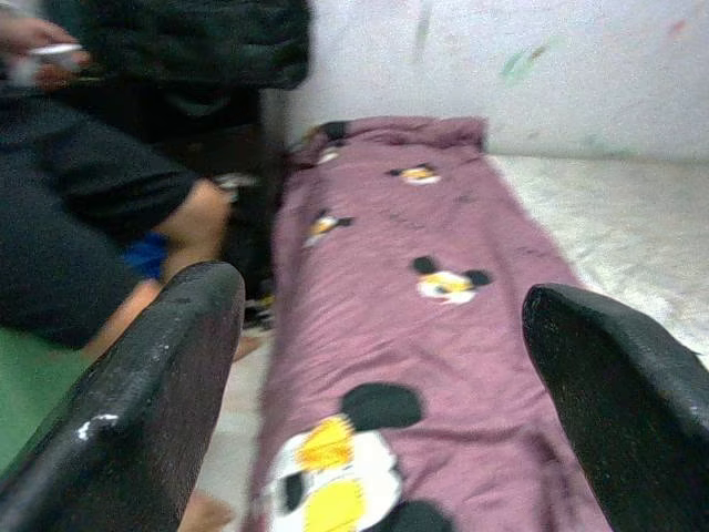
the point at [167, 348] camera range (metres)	0.065
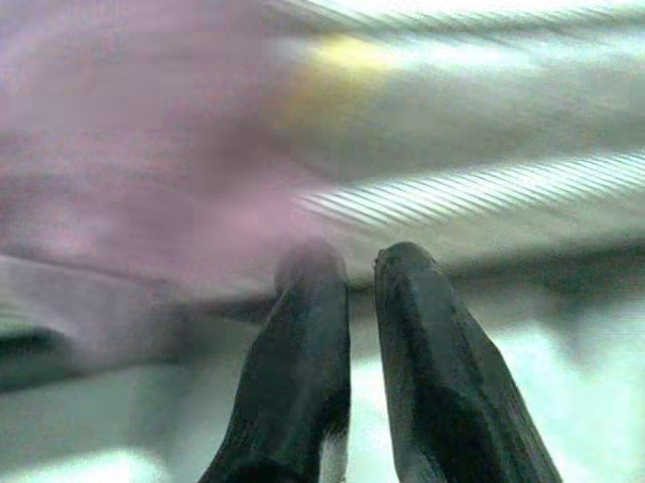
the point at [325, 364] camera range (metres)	0.061
